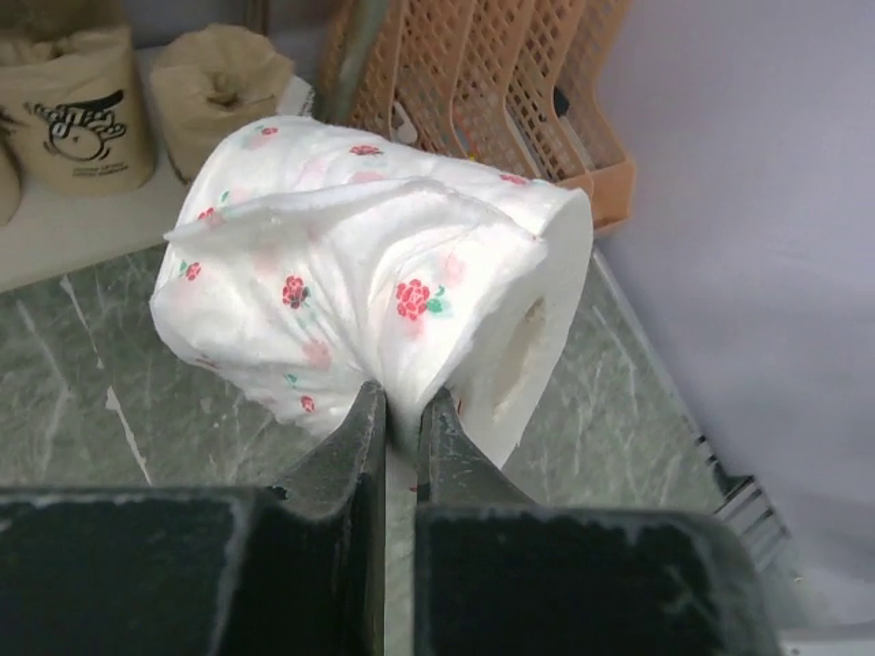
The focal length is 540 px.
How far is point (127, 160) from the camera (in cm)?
44.0
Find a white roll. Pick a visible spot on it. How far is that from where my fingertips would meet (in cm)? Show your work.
Where the fingertips would meet: pixel (440, 399), depth ≈ 14.9 cm
White roll: pixel (338, 258), depth ≈ 14.0 cm
Forward = object depth − fingertip depth = 14.0 − 14.9 = -0.9 cm
Right of the fingertips ≈ -2.7 cm
Down from the fingertips ≈ -3.8 cm
Distance = √(forward² + right² + down²) = √((-0.9)² + (-2.7)² + (-3.8)²) = 4.7 cm
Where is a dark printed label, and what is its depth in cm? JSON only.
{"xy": [84, 129], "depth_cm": 39.6}
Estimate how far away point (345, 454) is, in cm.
9.3
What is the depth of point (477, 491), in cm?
7.6
